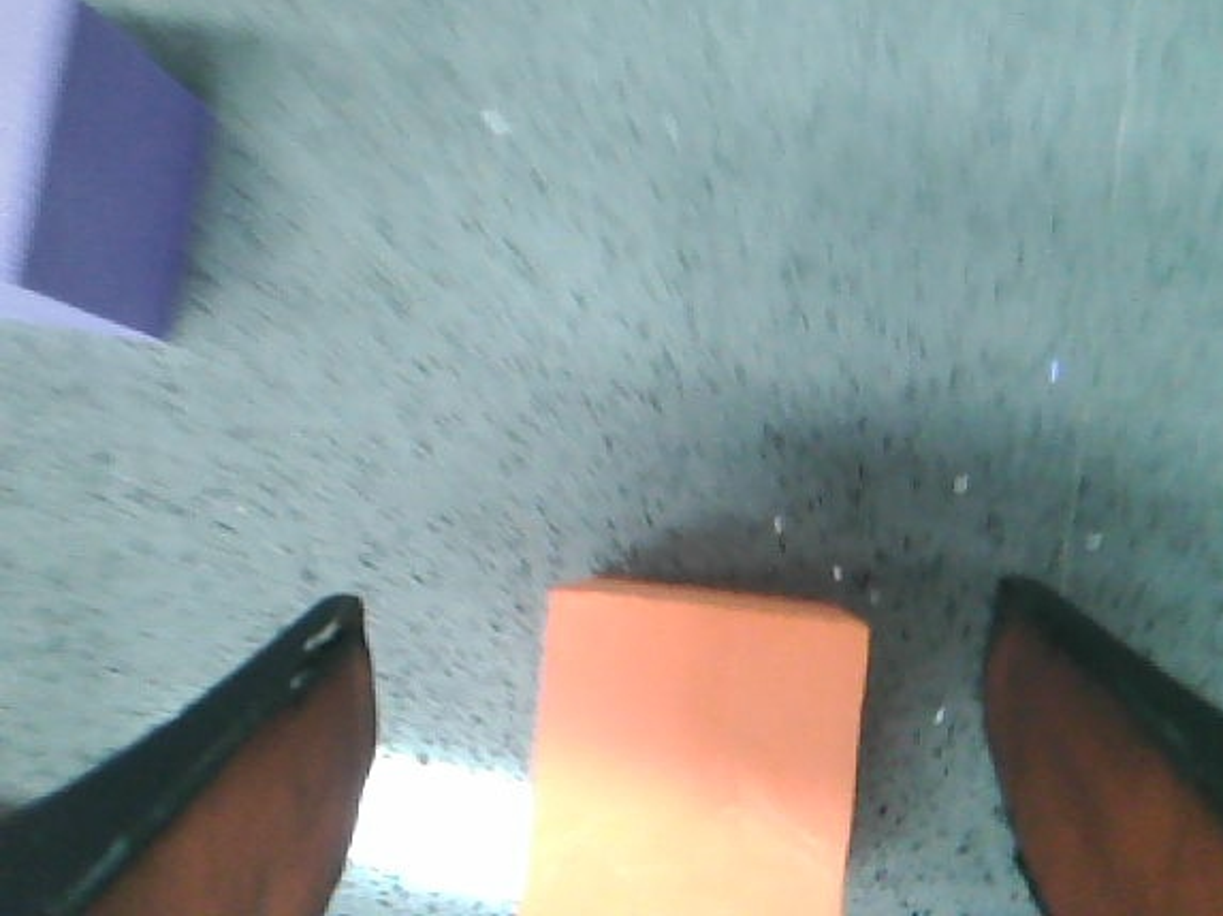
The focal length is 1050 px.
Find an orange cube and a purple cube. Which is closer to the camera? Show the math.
Orange cube: pixel (694, 761), depth ≈ 18.5 cm
Purple cube: pixel (101, 135), depth ≈ 21.9 cm
Depths: 18.5 < 21.9
Closer to the camera: orange cube
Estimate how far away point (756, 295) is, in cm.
26.1
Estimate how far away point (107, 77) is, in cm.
21.8
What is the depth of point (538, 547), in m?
0.252
